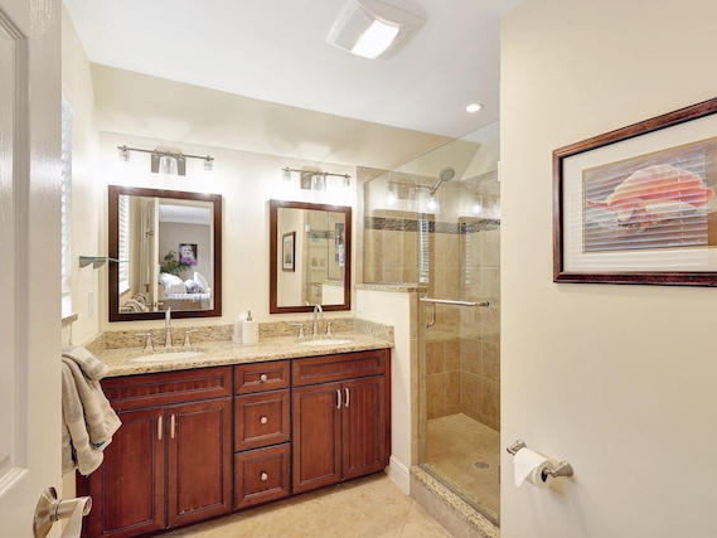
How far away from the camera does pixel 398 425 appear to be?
2.45 metres

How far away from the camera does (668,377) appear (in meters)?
1.00

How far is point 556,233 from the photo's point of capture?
1.29 m

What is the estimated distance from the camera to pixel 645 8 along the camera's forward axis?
41.4 inches

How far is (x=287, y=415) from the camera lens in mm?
2200

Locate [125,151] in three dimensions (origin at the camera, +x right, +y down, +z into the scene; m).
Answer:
(-1.47, -0.74, 2.33)

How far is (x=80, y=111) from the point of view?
1.83 metres

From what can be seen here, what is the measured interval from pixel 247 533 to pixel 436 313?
1689 millimetres

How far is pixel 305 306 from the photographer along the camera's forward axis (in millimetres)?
2858

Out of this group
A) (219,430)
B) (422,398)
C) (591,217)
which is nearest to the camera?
(591,217)

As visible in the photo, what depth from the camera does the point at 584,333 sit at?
1214 millimetres

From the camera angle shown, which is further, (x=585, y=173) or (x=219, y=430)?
(x=219, y=430)

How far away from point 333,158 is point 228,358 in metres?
1.71

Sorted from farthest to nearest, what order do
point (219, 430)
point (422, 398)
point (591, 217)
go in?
point (422, 398) > point (219, 430) > point (591, 217)

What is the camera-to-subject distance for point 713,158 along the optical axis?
910mm

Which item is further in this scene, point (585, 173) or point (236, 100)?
point (236, 100)

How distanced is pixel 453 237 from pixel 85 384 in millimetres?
2254

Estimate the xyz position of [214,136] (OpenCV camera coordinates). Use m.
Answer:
(-0.98, -0.90, 2.50)

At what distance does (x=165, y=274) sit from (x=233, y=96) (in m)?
1.24

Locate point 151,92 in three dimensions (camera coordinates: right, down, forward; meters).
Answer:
(-1.20, -1.02, 2.13)

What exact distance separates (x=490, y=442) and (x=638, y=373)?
164 centimetres

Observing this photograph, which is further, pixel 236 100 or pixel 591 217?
pixel 236 100

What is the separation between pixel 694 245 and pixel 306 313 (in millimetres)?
2351
